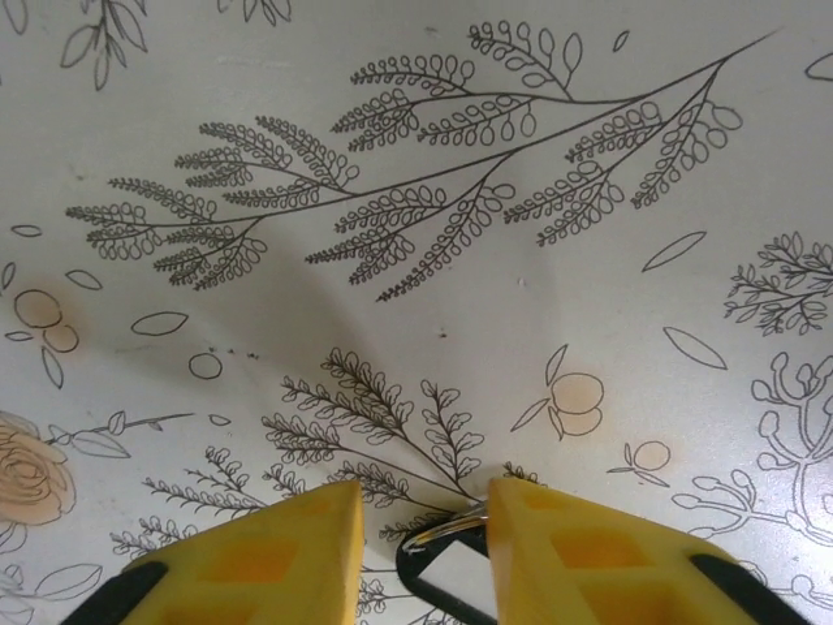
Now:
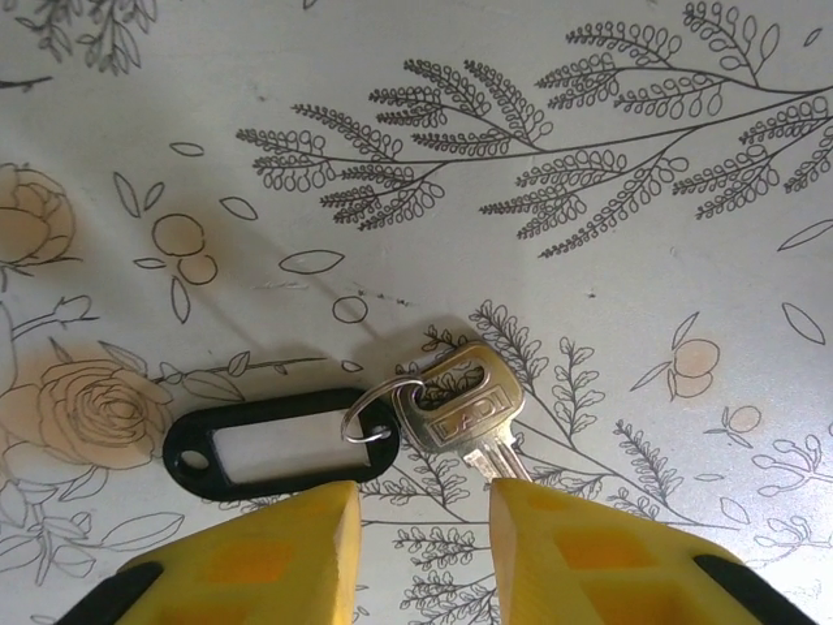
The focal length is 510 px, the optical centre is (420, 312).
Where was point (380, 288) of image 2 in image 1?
[229, 344]
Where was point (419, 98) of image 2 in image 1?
[221, 159]
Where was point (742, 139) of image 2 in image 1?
[569, 158]
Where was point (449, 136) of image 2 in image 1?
[258, 191]
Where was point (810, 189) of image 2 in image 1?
[662, 202]
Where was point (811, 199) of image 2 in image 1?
[668, 212]
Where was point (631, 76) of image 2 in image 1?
[429, 108]
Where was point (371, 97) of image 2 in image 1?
[176, 163]
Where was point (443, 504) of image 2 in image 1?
hidden
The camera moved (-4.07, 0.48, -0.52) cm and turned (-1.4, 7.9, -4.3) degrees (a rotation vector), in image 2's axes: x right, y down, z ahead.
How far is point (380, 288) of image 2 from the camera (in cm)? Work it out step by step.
Same point in image 1: (229, 344)
Lens distortion: small
Without the rotation = (229, 344) rotated by (1.4, -7.9, 4.3) degrees = (143, 315)
Parallax in x = 143 - 380 = -237 px
Pixels from centre = 143 - 420 = -277 px
Depth = (focal length * move right - pixels from centre * move ahead) / parallax = (510 * (-4.07) - (-277) * (-0.52)) / (-237) = (-2075.7 - 144.04) / (-237) = -2219.74 / (-237) = 9.4 cm
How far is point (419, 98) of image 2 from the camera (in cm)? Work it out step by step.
Same point in image 1: (221, 159)
Lens distortion: small
Without the rotation = (221, 159) rotated by (1.4, -7.9, 4.3) degrees = (147, 116)
Parallax in x = 147 - 419 = -272 px
Pixels from centre = 147 - 420 = -273 px
Depth = (focal length * move right - pixels from centre * move ahead) / parallax = (510 * (-4.07) - (-273) * (-0.52)) / (-272) = (-2075.7 - 141.96) / (-272) = -2217.66 / (-272) = 8.2 cm
